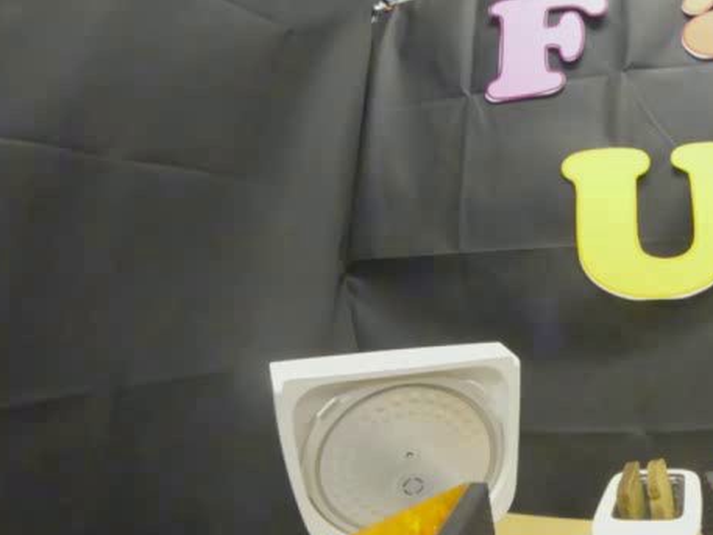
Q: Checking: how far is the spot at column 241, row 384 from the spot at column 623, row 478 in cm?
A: About 73.1 cm
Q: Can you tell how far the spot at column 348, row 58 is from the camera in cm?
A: About 131.4 cm
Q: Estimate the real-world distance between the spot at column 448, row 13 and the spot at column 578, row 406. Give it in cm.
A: About 119.7 cm
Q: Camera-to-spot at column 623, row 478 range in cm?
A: About 53.9 cm
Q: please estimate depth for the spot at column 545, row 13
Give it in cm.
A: About 102.2 cm
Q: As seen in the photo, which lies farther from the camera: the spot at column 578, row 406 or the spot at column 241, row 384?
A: The spot at column 241, row 384
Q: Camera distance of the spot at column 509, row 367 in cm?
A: About 47.8 cm
